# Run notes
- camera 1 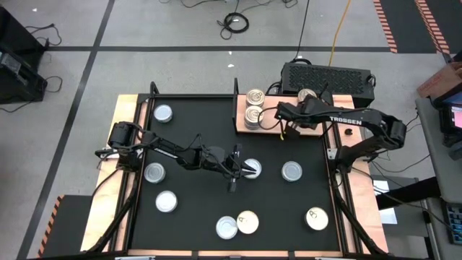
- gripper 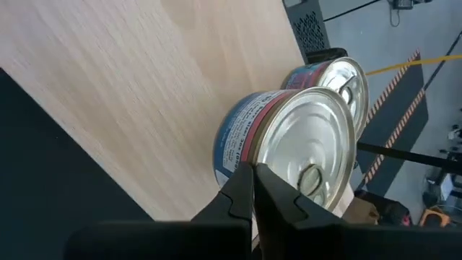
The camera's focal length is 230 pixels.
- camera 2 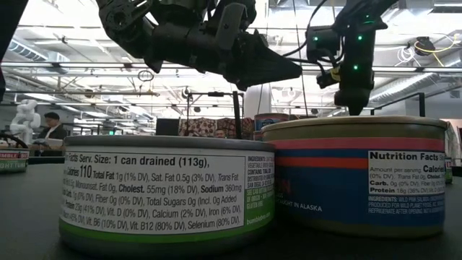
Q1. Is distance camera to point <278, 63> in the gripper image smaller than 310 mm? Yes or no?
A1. yes

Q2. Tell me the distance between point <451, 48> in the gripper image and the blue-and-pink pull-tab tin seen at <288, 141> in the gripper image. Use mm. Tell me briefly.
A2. Just about 4014 mm.

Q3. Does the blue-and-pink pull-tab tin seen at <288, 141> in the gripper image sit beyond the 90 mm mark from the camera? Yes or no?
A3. yes

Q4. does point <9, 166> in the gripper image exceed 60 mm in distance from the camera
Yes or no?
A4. yes

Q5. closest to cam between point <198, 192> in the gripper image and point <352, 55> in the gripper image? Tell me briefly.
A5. Point <198, 192> in the gripper image is closest.

